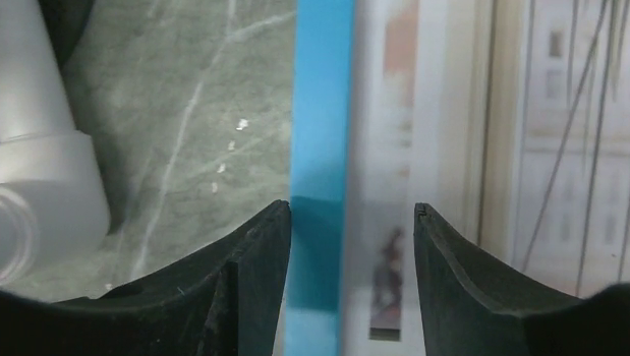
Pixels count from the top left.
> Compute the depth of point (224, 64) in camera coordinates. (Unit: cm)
18 centimeters.
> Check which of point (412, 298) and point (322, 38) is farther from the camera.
Point (412, 298).
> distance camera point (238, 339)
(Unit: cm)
10 centimeters.
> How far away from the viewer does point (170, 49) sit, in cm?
19 centimeters.
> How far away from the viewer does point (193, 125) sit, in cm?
19 centimeters.
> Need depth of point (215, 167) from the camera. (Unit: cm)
19 centimeters.
